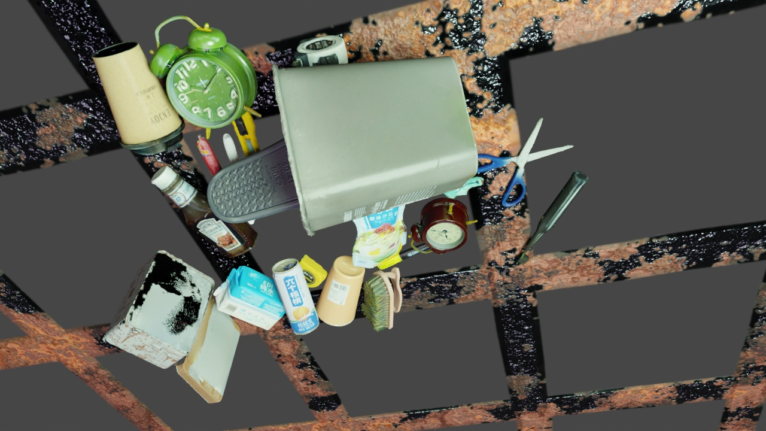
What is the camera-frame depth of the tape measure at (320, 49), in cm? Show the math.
Opposite edges: (294, 56), (347, 52)
Actual size across the view ≈ 6.9 cm
Size in pixels = √((347 − 294)² + (56 − 52)²) = 53 px
Focal length ≈ 550 px
Distance from the camera = focal length × actual size / size in pixels = 550 × 6.9 / 53 = 71.6 cm
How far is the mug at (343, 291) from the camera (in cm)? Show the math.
Opposite edges: (348, 255), (331, 325)
Actual size across the view ≈ 13.5 cm
Size in pixels = √((348 − 331)² + (325 − 255)²) = 72 px
Distance from the camera = focal length × actual size / size in pixels = 550 × 13.5 / 72 = 103.1 cm
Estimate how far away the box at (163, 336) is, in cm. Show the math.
Opposite edges: (127, 293), (234, 356)
Actual size across the view ≈ 23.3 cm
Size in pixels = √((234 − 127)² + (356 − 293)²) = 124 px
Distance from the camera = focal length × actual size / size in pixels = 550 × 23.3 / 124 = 103.3 cm
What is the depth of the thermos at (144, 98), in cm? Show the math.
Opposite edges: (122, 42), (160, 152)
Actual size across the view ≈ 16.1 cm
Size in pixels = √((160 − 122)² + (152 − 42)²) = 116 px
Distance from the camera = focal length × actual size / size in pixels = 550 × 16.1 / 116 = 76.3 cm
